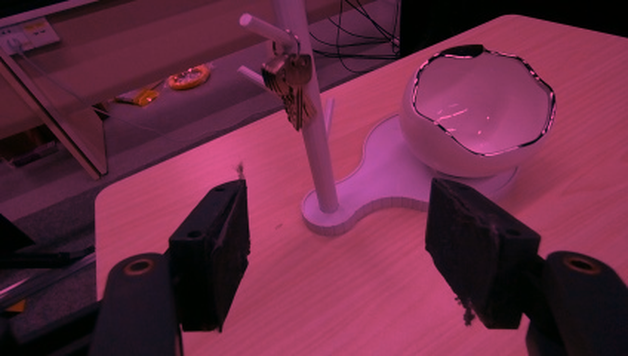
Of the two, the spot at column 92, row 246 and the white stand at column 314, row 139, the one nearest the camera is the white stand at column 314, row 139.
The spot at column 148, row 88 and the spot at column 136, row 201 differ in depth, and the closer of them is the spot at column 136, row 201.
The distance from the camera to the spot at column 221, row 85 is two hundred twenty-eight centimetres.
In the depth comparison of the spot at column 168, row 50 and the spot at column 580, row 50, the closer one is the spot at column 580, row 50.
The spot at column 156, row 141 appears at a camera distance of one hundred eighty-eight centimetres.
